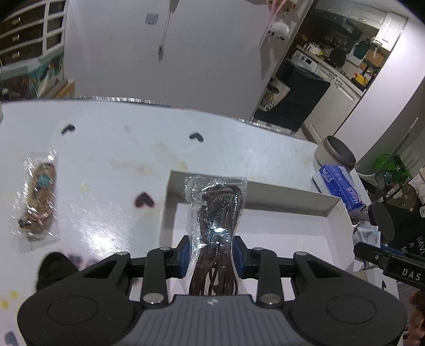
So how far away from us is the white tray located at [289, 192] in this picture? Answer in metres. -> 0.30 m.
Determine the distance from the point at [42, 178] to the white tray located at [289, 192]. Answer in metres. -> 0.39 m.
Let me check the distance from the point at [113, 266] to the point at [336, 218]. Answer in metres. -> 0.38 m.
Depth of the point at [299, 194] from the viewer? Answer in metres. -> 0.31 m.
